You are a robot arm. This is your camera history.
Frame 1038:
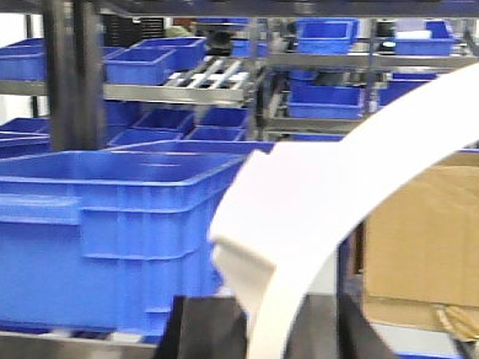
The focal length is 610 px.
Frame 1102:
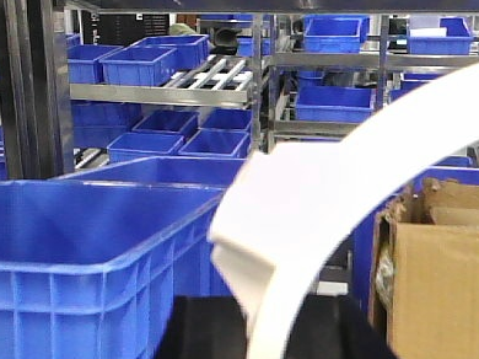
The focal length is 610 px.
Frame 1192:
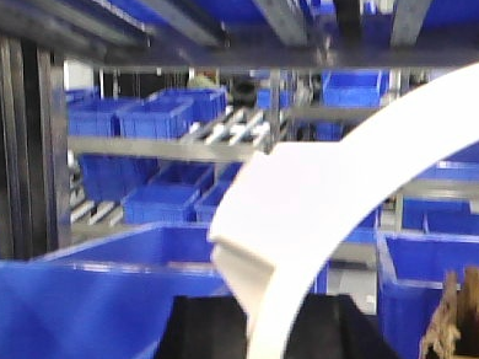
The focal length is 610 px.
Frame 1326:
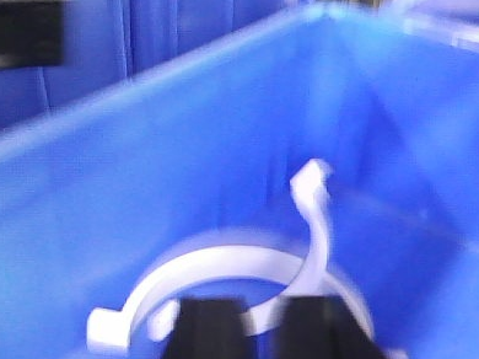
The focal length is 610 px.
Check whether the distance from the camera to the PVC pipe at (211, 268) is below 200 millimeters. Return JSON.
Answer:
{"result": false}
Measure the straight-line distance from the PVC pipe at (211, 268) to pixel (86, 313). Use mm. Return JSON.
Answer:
{"result_mm": 97}
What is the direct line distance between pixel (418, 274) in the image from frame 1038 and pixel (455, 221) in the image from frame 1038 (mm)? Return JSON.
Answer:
{"result_mm": 71}
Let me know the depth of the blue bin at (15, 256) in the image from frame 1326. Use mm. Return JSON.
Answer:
{"result_mm": 319}
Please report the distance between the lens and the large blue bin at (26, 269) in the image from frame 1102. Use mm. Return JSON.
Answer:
{"result_mm": 414}
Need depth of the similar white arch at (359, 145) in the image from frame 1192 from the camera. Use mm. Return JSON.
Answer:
{"result_mm": 102}
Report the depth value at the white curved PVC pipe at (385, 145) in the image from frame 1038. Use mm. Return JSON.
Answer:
{"result_mm": 108}
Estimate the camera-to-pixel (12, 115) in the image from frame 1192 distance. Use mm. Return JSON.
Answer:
{"result_mm": 1024}
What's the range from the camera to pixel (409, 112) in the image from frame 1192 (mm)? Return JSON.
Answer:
{"result_mm": 102}
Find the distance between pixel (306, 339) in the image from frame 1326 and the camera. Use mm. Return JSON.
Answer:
{"result_mm": 100}
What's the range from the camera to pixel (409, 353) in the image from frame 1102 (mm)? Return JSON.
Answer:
{"result_mm": 498}
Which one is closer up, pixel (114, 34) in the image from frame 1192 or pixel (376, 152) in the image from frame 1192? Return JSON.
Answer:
{"result": "pixel (376, 152) in the image from frame 1192"}
